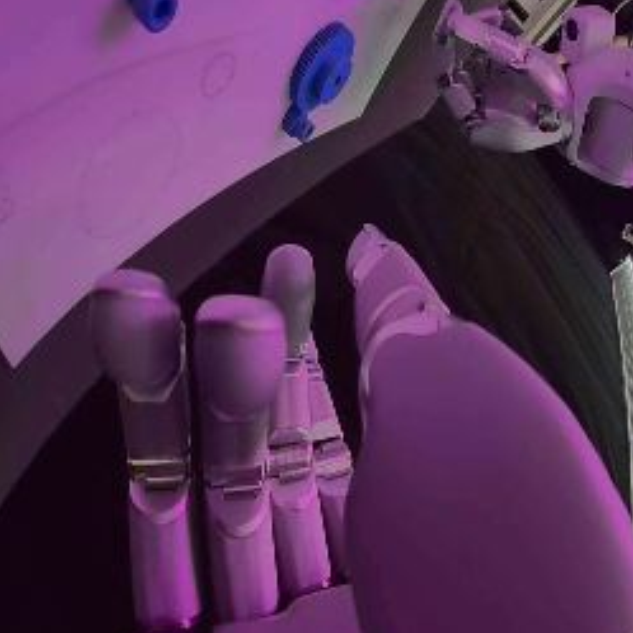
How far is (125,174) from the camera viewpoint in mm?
167

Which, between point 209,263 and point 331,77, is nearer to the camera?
point 331,77

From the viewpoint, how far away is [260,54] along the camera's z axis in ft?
0.622

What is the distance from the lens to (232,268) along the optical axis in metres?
0.382

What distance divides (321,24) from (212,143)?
0.097 meters

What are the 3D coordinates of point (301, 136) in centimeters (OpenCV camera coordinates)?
(-1.5, -11.5, 26.4)

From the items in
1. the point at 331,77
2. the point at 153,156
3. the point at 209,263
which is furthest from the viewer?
the point at 209,263

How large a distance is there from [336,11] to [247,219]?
20.9 centimetres

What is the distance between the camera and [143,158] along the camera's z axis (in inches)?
6.74

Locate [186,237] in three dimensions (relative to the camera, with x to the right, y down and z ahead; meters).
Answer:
(-0.113, -0.056, 0.291)

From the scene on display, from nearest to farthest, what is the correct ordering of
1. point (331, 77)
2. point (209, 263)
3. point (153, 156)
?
point (153, 156), point (331, 77), point (209, 263)

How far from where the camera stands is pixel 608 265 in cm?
243.2

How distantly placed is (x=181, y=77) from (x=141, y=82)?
0.024 metres

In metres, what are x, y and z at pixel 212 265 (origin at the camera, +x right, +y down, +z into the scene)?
(-0.111, -0.044, 0.361)

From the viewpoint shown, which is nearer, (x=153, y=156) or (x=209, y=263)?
(x=153, y=156)

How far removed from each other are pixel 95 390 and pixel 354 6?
1.054ft

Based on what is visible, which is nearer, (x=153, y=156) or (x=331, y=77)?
(x=153, y=156)

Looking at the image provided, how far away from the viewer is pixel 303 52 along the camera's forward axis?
0.716 feet

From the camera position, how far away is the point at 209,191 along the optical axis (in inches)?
9.77

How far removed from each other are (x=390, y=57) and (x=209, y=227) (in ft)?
0.787

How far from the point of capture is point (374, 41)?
289mm

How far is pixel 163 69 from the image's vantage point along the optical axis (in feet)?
0.468

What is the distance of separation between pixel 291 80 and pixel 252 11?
0.248 ft
